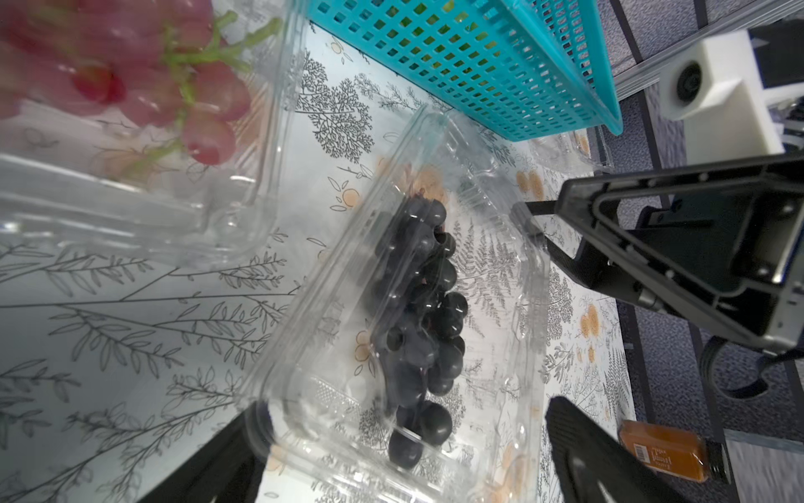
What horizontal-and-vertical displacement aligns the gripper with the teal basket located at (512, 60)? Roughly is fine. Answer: Approximately 77 millimetres to the right and 110 millimetres up.
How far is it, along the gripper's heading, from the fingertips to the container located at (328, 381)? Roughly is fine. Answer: Something like 45 millimetres.
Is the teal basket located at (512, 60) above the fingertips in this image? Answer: Yes.
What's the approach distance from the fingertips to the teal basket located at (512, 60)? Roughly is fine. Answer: 178 millimetres in the pointing direction.
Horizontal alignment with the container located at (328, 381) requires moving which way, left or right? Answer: left
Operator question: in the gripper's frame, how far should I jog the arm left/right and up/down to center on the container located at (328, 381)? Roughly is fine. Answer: In the tool frame, pointing the fingers straight at the container located at (328, 381) calls for a shift of 43 millimetres to the left and 42 millimetres down.
